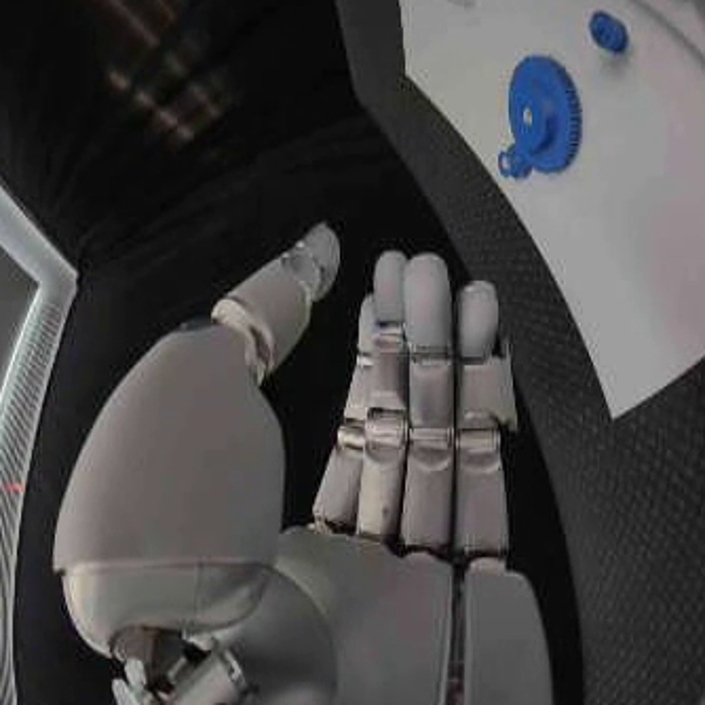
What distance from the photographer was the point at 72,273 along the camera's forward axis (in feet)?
4.12

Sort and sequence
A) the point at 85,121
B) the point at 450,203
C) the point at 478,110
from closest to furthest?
the point at 478,110 < the point at 450,203 < the point at 85,121

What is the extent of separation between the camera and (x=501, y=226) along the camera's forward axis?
0.859ft

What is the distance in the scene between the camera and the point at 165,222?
3.917 feet

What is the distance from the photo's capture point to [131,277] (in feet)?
3.62

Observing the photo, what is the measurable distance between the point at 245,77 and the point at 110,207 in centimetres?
98.4

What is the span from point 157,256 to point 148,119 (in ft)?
1.77

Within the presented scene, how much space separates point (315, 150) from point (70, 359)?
5.013 feet

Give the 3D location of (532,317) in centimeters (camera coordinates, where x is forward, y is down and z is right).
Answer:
(24.9, -2.7, 17.5)

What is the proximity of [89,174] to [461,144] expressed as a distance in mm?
1712

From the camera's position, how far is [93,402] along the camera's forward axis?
872 millimetres

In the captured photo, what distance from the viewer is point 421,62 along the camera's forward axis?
0.914ft

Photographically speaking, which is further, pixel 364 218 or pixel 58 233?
pixel 58 233

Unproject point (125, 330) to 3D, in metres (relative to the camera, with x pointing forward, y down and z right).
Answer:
(0.970, -0.087, -0.970)

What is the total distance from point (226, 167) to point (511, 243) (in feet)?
4.62

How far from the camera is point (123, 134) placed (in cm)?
90.7

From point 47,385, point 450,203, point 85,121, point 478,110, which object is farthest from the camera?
point 47,385

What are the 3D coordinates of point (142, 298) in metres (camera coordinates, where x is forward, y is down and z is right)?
(1.016, -0.201, -0.910)

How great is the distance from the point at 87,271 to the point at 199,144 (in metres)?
1.11

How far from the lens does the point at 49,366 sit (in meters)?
1.05

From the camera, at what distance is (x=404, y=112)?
0.41 metres

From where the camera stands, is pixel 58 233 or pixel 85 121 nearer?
pixel 85 121
